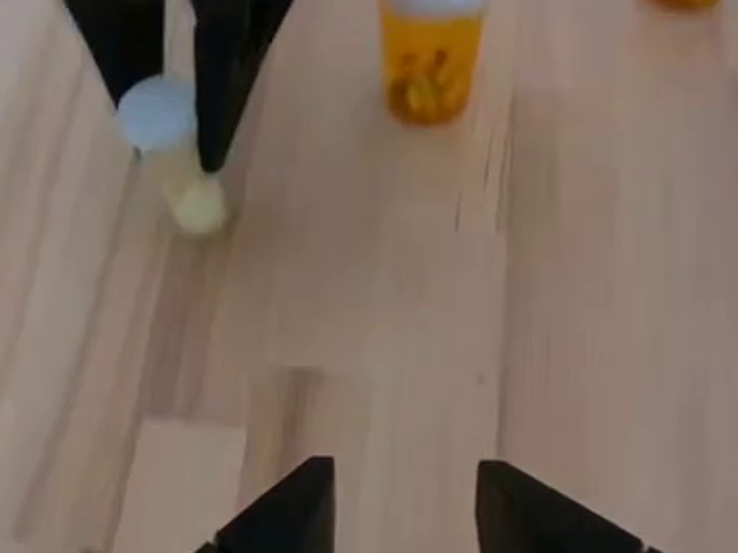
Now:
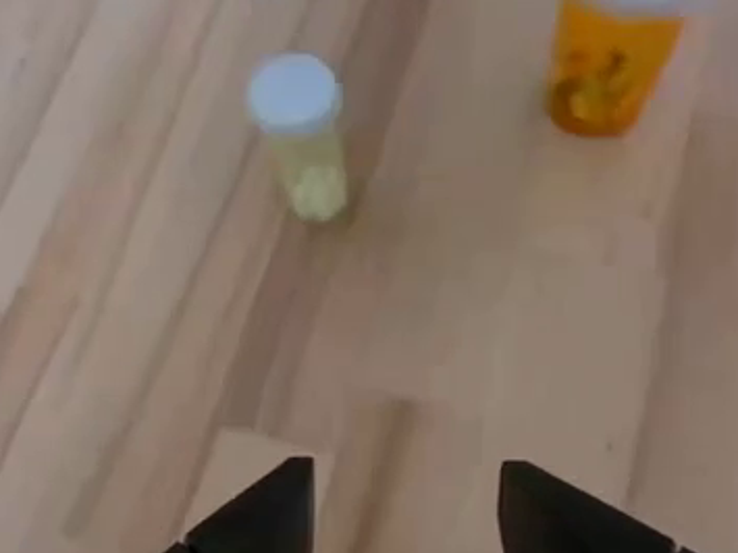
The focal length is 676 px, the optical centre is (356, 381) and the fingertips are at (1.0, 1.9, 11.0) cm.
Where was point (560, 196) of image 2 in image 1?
[410, 180]
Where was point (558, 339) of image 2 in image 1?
[426, 306]
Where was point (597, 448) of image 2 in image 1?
[470, 385]
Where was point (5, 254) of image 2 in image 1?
out of view
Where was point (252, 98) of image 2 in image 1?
[126, 133]
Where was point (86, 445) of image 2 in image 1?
[23, 453]
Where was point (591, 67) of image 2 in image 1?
[420, 65]
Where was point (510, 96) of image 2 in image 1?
[357, 99]
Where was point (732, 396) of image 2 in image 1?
[574, 335]
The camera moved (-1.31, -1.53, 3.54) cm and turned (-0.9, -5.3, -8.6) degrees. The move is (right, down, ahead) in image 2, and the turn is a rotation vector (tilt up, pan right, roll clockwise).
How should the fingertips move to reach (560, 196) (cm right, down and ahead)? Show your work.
In image 1: (410, 180)
Lens distortion: small
Corrected for the turn = (410, 180) rotated by (0.9, 5.3, 8.6) degrees = (505, 181)
Parallax in x = 505 - 560 = -55 px
Pixels from centre = 505 - 356 = 149 px
Depth = (focal length * move right - pixels from centre * move ahead) / parallax = (676 * (-1.31) - 149 * 3.54) / (-55) = (-885.56 - 527.46) / (-55) = -1413.02 / (-55) = 25.7 cm
Right of the camera = (x - centre x) * depth / focal length = (560 - 356) * 25.7 / 676 = 7.8 cm
Down from the camera = (y - centre y) * depth / focal length = (196 - 381) * 25.7 / 676 = -7.0 cm
From the fingertips = (right, down, depth) - fingertips = (7.8, -7.0, 25.7) - (1.0, 1.9, 11.0) = (6.8, -8.9, 14.7) cm
Between the fingers? no
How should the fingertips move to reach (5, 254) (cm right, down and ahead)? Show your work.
In image 1: out of view, so can't triangulate
Depth by eye ≈ 26.2 cm
Right of the camera = (x - centre x) * depth / focal length = (5 - 356) * 26.2 / 676 = -13.6 cm
Down from the camera = (y - centre y) * depth / focal length = (254 - 381) * 26.2 / 676 = -4.9 cm
From the fingertips = (right, down, depth) - fingertips = (-13.6, -4.9, 26.2) - (1.0, 1.9, 11.0) = (-14.6, -6.8, 15.2) cm
Between the fingers? no
